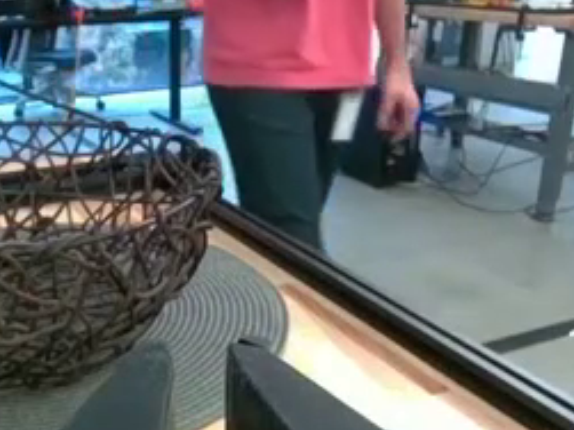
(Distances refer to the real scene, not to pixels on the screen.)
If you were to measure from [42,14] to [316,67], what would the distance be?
10.071ft

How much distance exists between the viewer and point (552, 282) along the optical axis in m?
2.61

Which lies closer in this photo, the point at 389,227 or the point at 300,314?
the point at 300,314

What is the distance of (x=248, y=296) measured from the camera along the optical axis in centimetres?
53.6

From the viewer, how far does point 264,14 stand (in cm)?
130.7

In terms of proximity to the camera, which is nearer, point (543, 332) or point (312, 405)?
point (312, 405)

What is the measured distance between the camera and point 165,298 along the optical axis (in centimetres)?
41.7

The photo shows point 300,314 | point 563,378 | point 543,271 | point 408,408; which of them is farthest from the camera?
point 543,271

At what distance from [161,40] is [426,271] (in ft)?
8.88

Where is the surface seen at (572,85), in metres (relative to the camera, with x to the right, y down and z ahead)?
(1.057, -0.485, 3.111)

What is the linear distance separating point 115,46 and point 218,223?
411.5 centimetres

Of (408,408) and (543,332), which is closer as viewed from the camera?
(408,408)

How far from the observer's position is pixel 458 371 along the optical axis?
45.3 cm

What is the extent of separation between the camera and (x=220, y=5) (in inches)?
52.63

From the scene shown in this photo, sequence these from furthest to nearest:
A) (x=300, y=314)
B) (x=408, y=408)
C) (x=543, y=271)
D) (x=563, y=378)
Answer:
(x=543, y=271), (x=563, y=378), (x=300, y=314), (x=408, y=408)

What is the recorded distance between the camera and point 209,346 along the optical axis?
0.47 meters

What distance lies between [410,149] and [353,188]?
30.7 centimetres

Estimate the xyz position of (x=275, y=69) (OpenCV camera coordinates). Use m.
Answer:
(-0.026, -0.249, 1.322)

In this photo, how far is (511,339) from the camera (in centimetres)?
222.1

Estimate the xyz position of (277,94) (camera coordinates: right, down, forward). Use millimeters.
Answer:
(-22, -209, 1343)

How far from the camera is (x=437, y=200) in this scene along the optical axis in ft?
11.28

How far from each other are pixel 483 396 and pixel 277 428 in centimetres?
38.0

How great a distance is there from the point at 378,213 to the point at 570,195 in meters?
0.87
